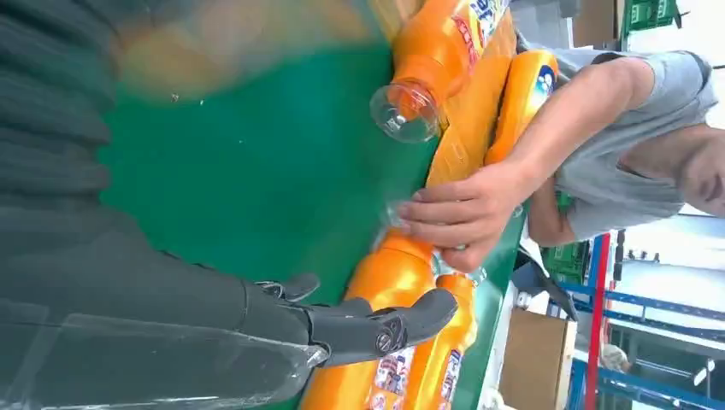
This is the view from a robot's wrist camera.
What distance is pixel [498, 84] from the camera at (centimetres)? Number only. 66.9
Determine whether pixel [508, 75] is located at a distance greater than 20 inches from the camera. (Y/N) Y
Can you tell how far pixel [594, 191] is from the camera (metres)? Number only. 0.881
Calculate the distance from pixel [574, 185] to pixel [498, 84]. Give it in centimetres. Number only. 40.3
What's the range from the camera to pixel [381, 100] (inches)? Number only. 13.6
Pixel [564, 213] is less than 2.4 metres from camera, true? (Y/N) Y
